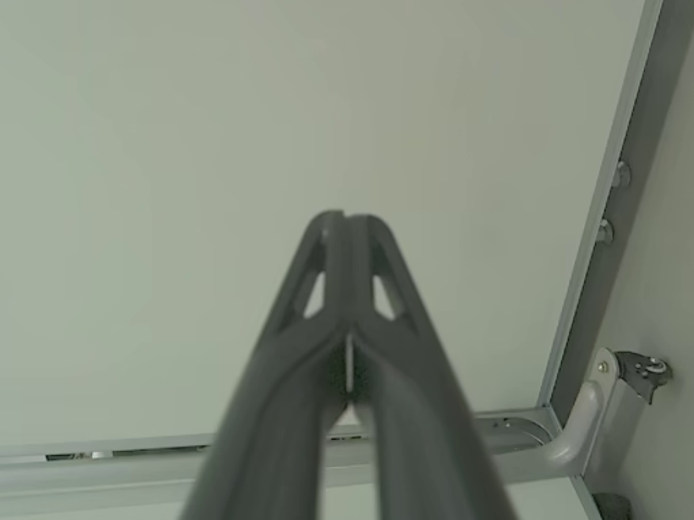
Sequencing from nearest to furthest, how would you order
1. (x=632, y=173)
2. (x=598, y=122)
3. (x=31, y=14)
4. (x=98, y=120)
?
(x=31, y=14)
(x=98, y=120)
(x=598, y=122)
(x=632, y=173)

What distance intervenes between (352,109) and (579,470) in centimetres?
57.8

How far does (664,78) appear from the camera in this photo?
790 millimetres

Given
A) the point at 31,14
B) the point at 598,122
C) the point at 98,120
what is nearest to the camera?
the point at 31,14

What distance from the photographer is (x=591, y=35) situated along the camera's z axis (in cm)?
70.3

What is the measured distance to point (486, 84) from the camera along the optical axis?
28.51 inches

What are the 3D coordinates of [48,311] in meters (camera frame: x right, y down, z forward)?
(-0.371, 0.064, 0.830)

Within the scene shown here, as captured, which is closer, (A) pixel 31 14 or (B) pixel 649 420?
(A) pixel 31 14

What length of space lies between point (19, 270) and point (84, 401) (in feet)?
0.76

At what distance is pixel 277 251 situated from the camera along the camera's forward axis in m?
0.82

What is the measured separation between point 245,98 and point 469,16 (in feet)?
0.83

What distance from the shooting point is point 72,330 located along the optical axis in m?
0.85

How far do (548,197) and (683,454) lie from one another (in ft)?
1.12

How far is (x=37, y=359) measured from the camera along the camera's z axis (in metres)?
0.88

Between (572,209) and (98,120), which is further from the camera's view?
(572,209)

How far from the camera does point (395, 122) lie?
0.74 meters

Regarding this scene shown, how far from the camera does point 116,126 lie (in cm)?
69.8

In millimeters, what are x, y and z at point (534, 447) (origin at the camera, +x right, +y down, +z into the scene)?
(274, 271, 1026)

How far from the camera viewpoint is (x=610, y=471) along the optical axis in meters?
1.00

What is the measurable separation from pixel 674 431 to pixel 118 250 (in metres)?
0.70

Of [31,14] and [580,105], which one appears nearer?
[31,14]

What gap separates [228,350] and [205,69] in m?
0.39

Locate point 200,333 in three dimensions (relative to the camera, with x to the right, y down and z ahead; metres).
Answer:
(-0.191, 0.095, 0.885)
